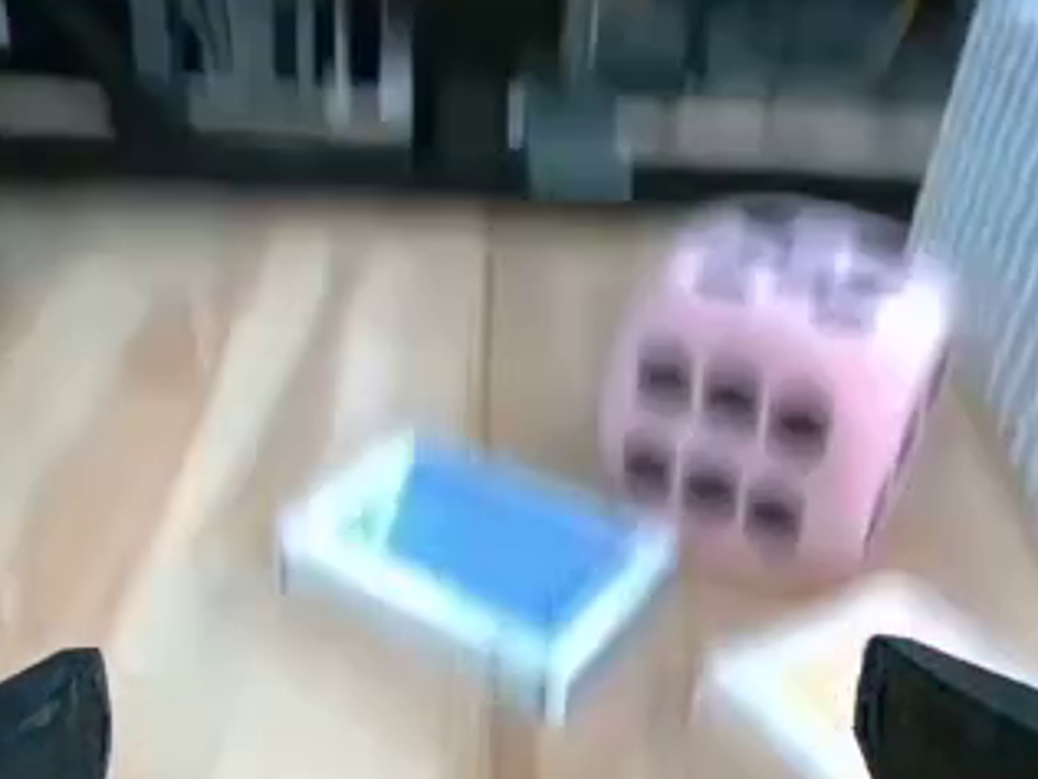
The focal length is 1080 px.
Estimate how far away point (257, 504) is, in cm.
33.5
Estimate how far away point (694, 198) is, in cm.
53.3
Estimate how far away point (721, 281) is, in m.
0.290
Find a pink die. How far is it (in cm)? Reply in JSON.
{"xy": [783, 346], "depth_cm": 27.3}
